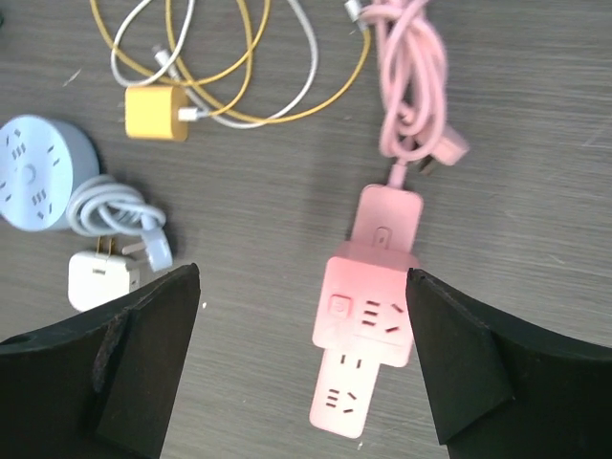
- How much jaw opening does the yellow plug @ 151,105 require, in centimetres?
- It's about 4.4 cm across.
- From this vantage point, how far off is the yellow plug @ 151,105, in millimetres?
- Looks like 296 mm.
